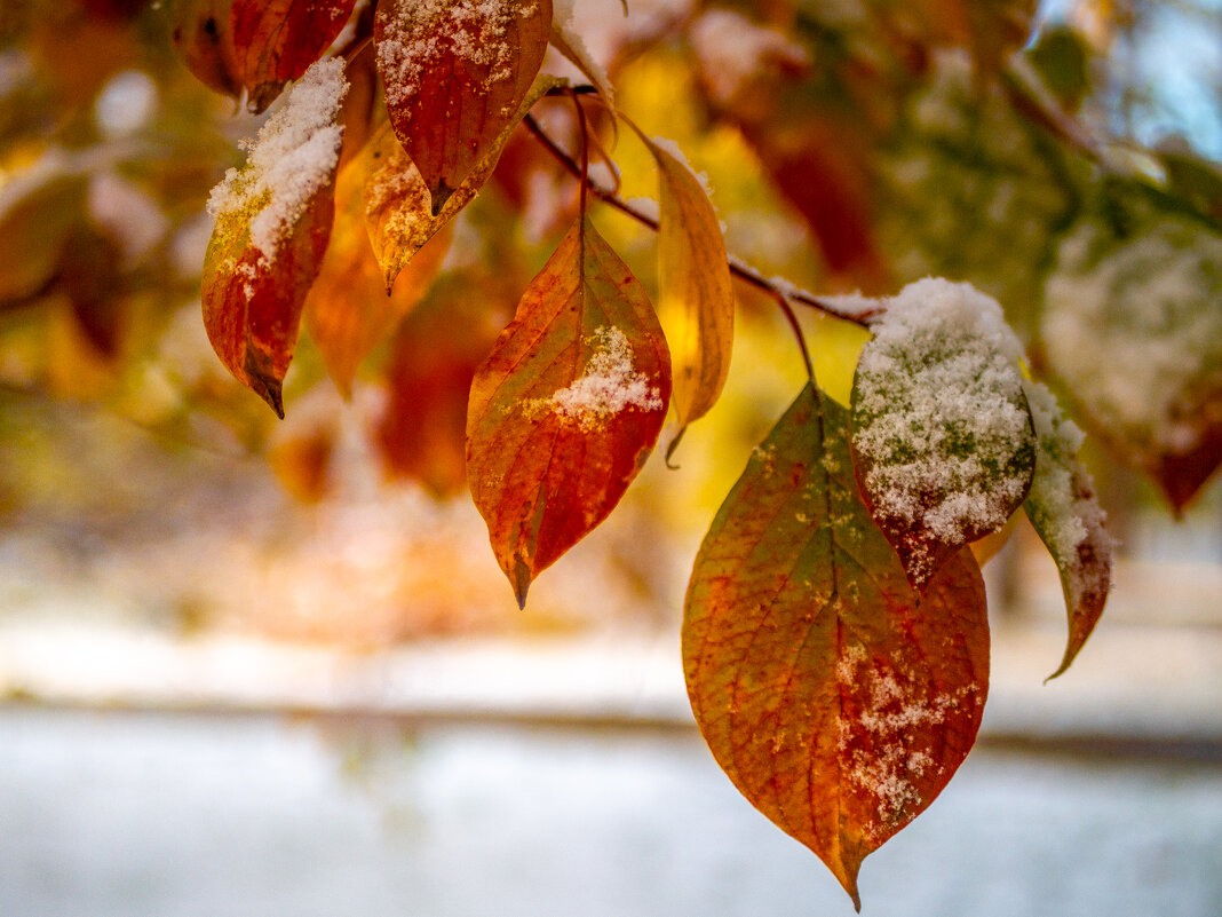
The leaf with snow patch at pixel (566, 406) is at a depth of 20.7 cm.
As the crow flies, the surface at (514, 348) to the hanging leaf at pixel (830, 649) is 7.1 cm.
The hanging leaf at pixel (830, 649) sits 21.4 cm from the camera.
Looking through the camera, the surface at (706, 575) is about 22.0 cm away.
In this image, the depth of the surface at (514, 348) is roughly 21.2 cm.
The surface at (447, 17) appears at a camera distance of 20.5 cm.
